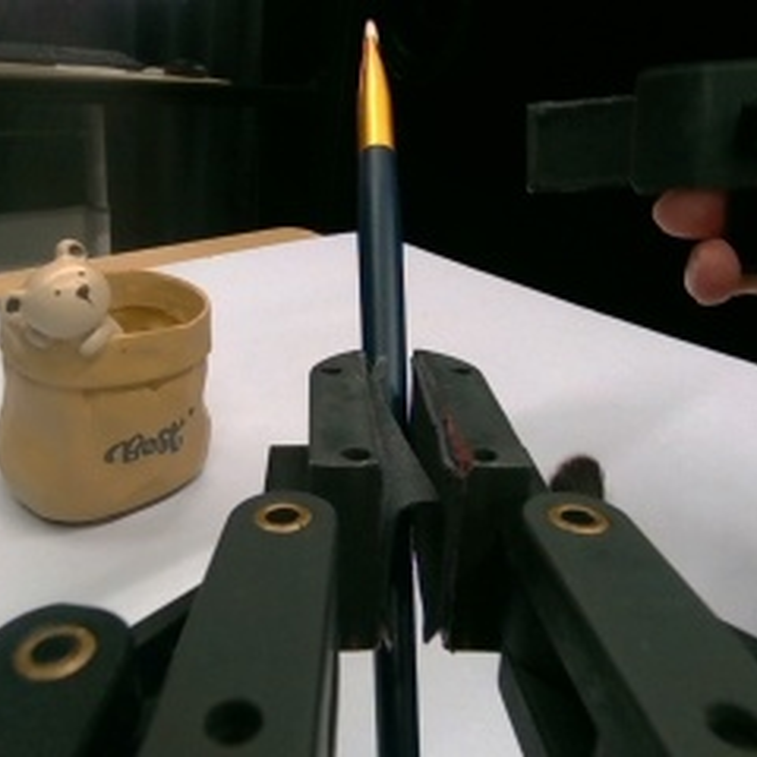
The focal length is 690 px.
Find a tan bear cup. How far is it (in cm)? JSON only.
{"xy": [102, 405], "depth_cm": 24.1}
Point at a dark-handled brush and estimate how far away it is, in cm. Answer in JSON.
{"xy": [380, 238], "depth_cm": 10.2}
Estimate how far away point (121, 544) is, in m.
0.26
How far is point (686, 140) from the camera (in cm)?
13.5
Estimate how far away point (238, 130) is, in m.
2.17
